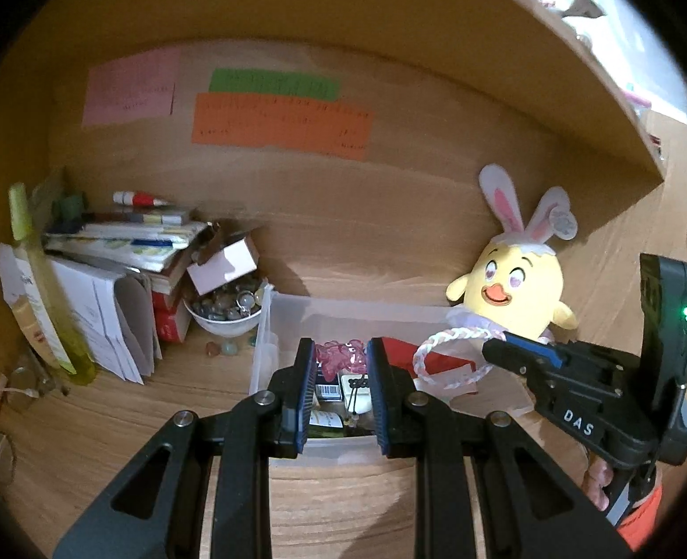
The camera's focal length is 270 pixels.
### Give me the range from the camera to the point at [309, 486]. In inches, please. Roughly is fine. Leave out the unit.
7

### What's the depth of the point at [268, 80] in this frame, in inches? Roughly is fine. Leave out the unit.
9

### Given the point at [209, 273] and the point at [361, 507], return the one farther from the camera.
point at [209, 273]

### How distant is the point at [268, 80] from the point at [309, 486], in inches? Roughly is fine. Leave out the unit.
16

### Is the distance from the camera to the point at [310, 377] greater than the distance to the point at [288, 64]? Reply YES or NO.
NO.

